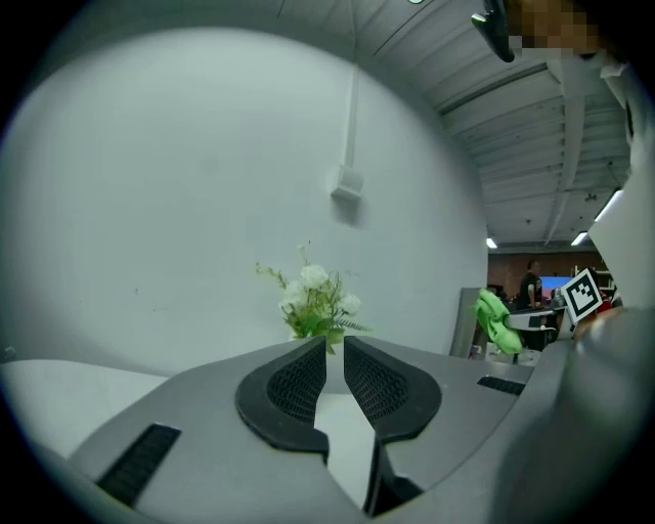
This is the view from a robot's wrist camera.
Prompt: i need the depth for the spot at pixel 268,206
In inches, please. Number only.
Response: 14.2

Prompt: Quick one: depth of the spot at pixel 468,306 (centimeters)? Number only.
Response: 82.4

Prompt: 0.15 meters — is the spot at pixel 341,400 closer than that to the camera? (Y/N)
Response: N

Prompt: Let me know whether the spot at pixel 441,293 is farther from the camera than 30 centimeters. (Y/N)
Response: Y

